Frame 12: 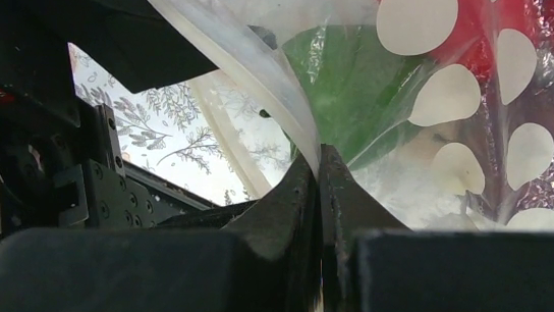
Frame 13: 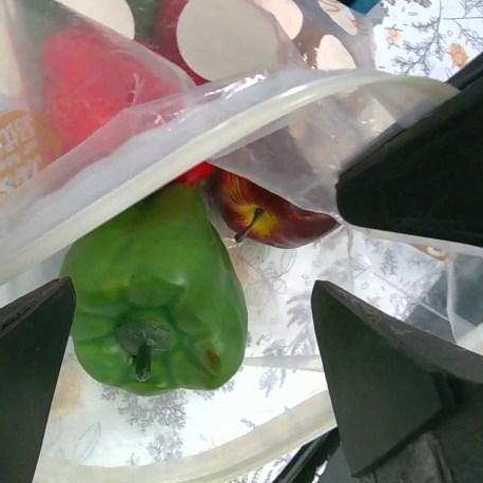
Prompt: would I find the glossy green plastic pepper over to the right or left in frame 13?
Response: left

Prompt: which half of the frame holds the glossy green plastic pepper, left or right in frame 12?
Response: right

